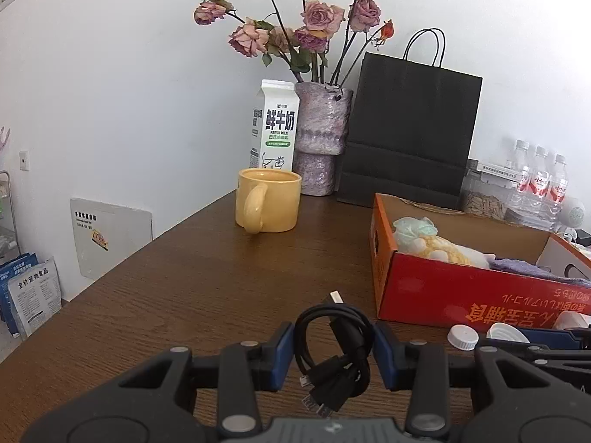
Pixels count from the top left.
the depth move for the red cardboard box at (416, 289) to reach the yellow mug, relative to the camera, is farther
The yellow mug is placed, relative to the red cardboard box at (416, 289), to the left in this shot.
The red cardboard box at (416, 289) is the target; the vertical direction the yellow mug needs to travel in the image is down.
